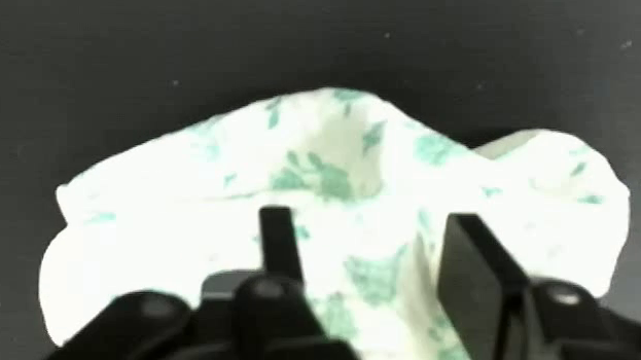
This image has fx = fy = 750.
The distance from the camera to point x=209, y=231 is 20.4 centimeters.
Checking point x=429, y=236 against point x=144, y=50, the one with less depth is point x=429, y=236.
The z-distance from the camera to point x=339, y=148 is 19.7 centimeters.
Between point x=217, y=88 and point x=341, y=206, the greater distance from the camera belongs to point x=217, y=88.
Relative to the camera, point x=334, y=99 sits at a depth of 20.0 centimeters.
